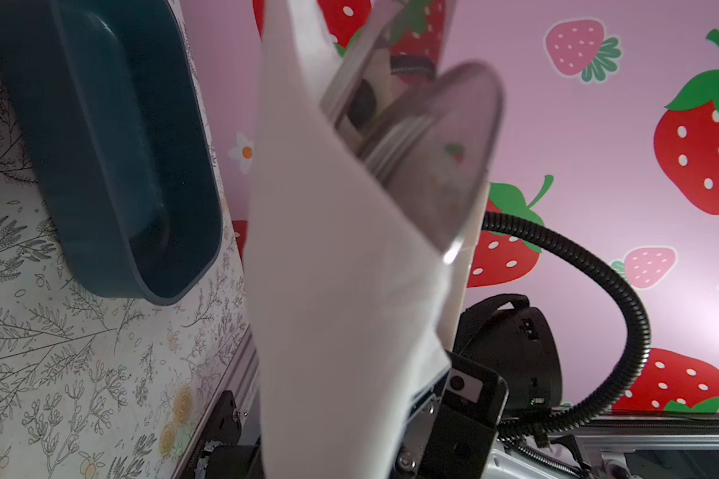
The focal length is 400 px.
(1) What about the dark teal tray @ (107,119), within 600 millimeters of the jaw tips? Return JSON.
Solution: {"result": true}
